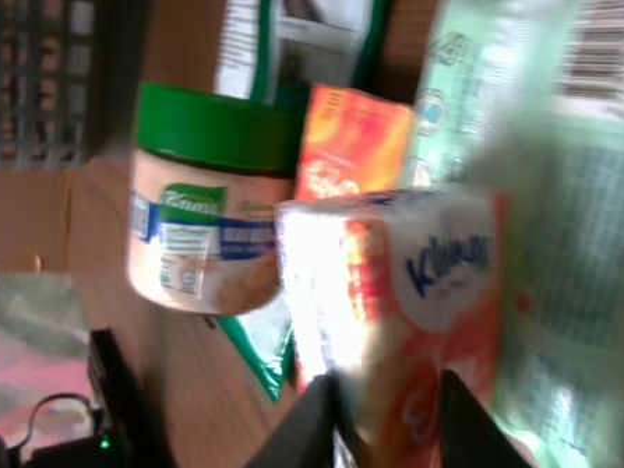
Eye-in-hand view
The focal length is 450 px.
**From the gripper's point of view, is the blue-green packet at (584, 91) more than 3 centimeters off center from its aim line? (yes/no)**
yes

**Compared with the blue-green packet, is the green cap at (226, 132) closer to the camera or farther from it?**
farther

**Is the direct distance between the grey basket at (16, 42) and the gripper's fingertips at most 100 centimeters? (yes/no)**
yes

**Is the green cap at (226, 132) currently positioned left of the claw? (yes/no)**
yes

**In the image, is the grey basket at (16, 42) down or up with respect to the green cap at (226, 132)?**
up

